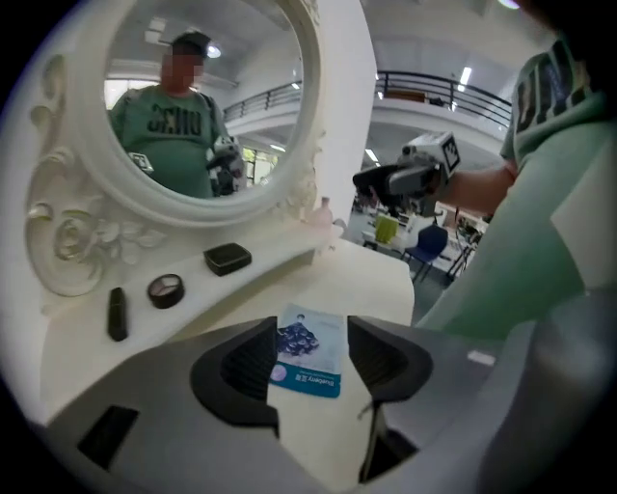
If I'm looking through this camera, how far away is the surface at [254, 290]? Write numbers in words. Thirty-one centimetres
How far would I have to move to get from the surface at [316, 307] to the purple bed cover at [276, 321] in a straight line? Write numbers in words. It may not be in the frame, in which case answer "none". none
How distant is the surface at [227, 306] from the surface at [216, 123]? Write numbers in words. Thirty-seven centimetres
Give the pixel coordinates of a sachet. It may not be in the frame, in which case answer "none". [308, 353]
